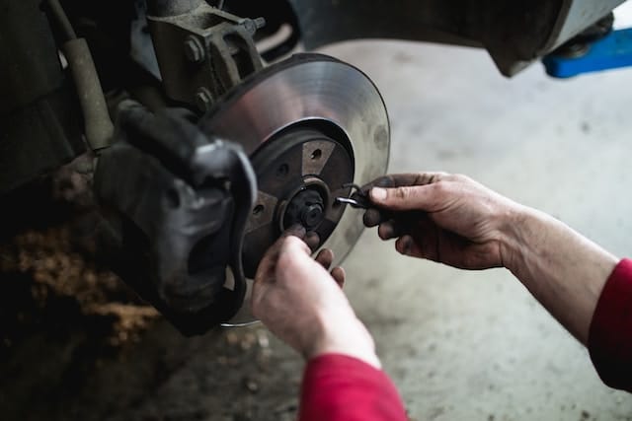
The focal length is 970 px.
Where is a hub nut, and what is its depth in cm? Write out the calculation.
Pixel: (305, 210)
Edge pixels: (284, 227), (322, 196)
Size in pixels = √((322 - 284)² + (227 - 196)²) = 49 px
Physical size ≈ 4.5 cm
Depth = focal length × physical size / size in pixels = 970 × 4.5 / 49 = 89.1 cm
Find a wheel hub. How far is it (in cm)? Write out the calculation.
Pixel: (296, 186)
Edge pixels: (247, 275), (332, 129)
Size in pixels = √((332 - 247)² + (275 - 129)²) = 169 px
Physical size ≈ 15.6 cm
Depth = focal length × physical size / size in pixels = 970 × 15.6 / 169 = 89.5 cm
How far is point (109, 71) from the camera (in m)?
1.136
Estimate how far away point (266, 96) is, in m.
0.843
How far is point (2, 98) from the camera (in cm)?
97.4
